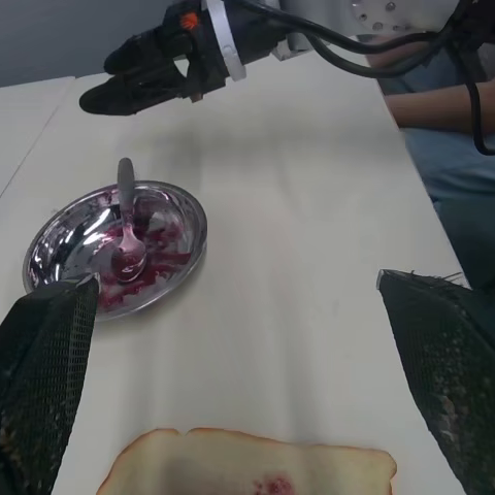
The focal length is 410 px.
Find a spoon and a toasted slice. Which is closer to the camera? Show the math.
Spoon: at (128, 260), depth ≈ 31.0 cm
Toasted slice: at (205, 461), depth ≈ 19.8 cm
Compare the depths: 19.8 < 31.0
Closer: toasted slice
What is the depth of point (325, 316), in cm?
25.1
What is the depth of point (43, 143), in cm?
48.1
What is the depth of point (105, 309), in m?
0.276
